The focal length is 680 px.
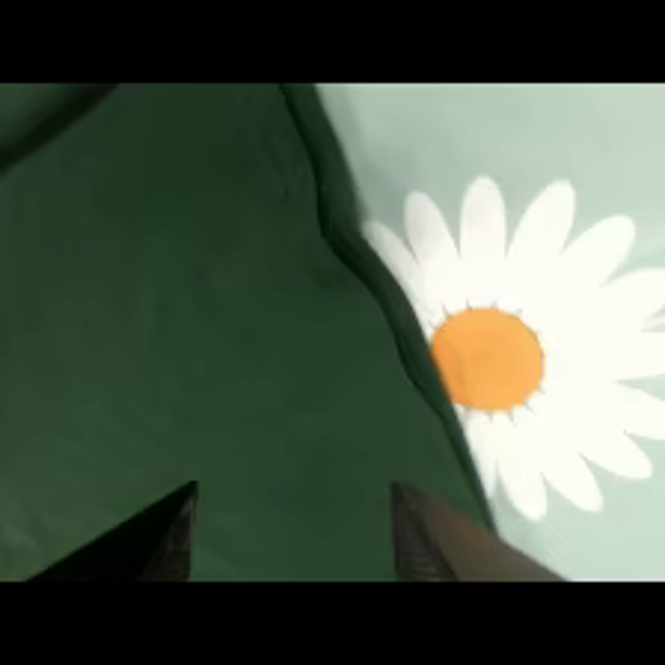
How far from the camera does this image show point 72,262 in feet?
1.05

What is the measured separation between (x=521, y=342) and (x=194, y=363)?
0.14 metres

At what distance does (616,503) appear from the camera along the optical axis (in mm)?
243

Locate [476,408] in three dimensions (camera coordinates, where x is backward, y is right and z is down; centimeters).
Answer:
(-25.3, 7.0, 1.4)

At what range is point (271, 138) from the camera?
24.7 cm

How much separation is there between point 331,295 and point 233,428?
0.289 ft

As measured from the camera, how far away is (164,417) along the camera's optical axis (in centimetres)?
33.4

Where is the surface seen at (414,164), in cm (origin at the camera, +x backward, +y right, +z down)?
(-22.8, 4.2, -6.9)

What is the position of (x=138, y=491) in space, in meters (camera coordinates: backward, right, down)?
(-0.367, -0.081, 0.066)

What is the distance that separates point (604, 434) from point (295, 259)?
128 mm

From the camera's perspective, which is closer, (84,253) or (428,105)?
(428,105)

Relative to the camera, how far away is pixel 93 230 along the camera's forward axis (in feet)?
1.00

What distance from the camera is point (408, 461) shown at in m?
0.28

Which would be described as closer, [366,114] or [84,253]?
[366,114]

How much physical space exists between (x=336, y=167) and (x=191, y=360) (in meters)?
0.12

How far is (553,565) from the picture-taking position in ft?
0.87

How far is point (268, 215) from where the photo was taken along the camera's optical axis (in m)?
0.26

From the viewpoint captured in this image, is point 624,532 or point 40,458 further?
point 40,458

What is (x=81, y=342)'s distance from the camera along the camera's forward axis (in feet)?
1.12

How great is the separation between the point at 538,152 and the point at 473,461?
4.57 inches

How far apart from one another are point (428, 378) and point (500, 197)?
0.235 feet
